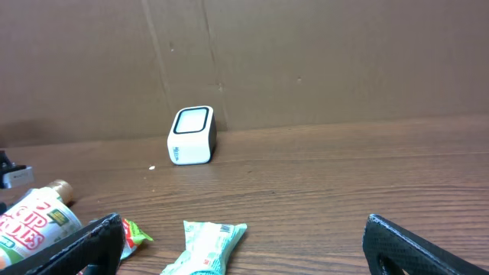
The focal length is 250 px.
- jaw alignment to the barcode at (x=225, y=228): Left: 2.2 cm, down: 15.5 cm.
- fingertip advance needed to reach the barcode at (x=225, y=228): 15.5 cm.
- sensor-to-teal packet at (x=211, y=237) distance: 28.8 cm.
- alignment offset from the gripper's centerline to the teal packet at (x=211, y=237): Left: 3.7 cm, down: 15.6 cm.
